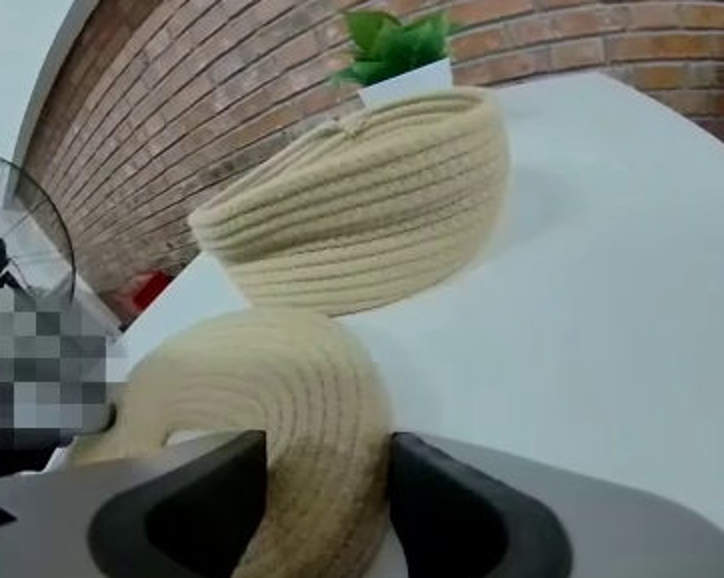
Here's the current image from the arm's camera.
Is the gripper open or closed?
Partly open
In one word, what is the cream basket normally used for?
Storage
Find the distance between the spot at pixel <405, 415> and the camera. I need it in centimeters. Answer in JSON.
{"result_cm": 12.2}
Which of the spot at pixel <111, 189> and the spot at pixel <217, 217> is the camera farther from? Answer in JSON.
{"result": "spot at pixel <111, 189>"}
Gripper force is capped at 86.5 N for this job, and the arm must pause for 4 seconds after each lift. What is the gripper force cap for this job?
The gripper force is capped at 86.5 N.
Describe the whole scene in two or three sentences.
A cream coiled-rope basket sits on a white table, with a flat, ribbed piece of the same material in front of it between two dark gripper fingers. Behind the basket is a green plant in a white pot, and a brick wall fills the background.
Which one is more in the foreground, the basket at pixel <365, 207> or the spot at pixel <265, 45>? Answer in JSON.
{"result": "basket at pixel <365, 207>"}
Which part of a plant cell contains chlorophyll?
The chloroplasts
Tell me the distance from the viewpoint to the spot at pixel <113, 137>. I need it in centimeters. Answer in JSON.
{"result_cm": 85.4}
